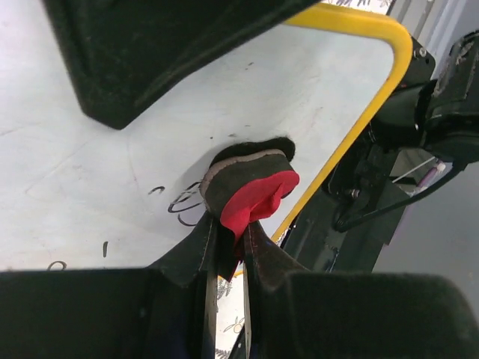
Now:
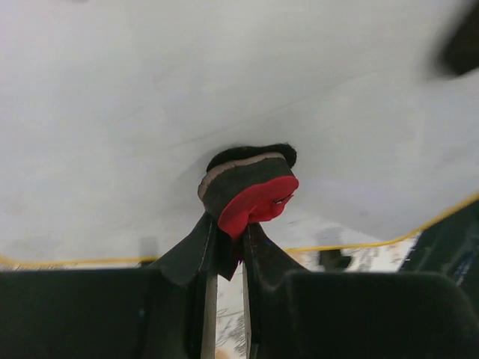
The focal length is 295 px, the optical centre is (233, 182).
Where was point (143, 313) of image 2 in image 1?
on the gripper
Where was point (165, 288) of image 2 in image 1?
on the gripper
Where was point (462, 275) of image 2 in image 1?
hidden
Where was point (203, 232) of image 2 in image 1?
on the gripper
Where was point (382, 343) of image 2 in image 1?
on the gripper
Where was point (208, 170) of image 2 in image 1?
moved
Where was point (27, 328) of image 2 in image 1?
on the gripper
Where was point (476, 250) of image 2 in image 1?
[335, 258]
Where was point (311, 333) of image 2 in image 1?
on the gripper
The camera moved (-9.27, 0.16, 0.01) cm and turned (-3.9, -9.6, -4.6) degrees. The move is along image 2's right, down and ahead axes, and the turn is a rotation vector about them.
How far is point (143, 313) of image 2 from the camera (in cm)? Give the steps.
In image 1: it moves with the camera, so can't triangulate
Depth ~ 3.5 cm
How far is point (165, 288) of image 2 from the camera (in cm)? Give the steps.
In image 1: it moves with the camera, so can't triangulate
Depth ~ 4.0 cm
